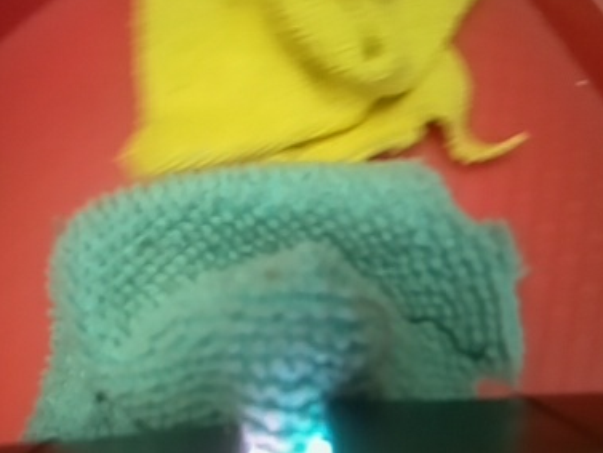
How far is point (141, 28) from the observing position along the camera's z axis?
166 millimetres

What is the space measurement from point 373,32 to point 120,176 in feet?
0.281

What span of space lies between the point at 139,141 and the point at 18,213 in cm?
4.5

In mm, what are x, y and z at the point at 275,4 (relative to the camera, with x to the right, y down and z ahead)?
(-7, -63, 155)

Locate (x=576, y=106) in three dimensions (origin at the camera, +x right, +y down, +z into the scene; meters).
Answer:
(0.089, -0.039, 0.172)

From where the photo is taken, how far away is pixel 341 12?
0.152 m

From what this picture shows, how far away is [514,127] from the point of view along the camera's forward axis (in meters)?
0.171

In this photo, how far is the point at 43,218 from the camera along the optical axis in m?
0.161

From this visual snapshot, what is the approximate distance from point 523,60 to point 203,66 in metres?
0.101

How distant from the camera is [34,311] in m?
0.159

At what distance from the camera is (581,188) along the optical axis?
16.9cm

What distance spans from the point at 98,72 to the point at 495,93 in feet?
0.409

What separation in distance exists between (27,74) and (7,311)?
7.4 cm

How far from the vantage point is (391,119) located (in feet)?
0.536

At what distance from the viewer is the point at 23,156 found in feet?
0.536

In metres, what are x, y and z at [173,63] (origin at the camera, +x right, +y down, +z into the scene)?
(-0.038, -0.049, 0.162)

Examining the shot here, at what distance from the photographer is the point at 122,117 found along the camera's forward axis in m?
0.165
